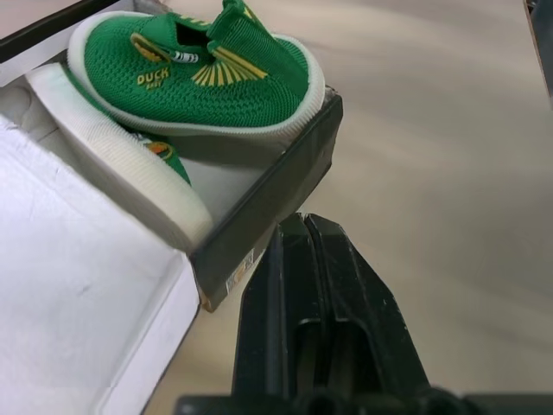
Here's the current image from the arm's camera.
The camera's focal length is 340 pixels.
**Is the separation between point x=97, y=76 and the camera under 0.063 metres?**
No.

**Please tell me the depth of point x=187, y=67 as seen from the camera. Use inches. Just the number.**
6.1

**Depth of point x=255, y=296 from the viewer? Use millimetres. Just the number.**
68

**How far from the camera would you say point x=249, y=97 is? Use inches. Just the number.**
6.1

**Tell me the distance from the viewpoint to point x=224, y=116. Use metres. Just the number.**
0.157

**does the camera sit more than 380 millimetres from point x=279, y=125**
No.

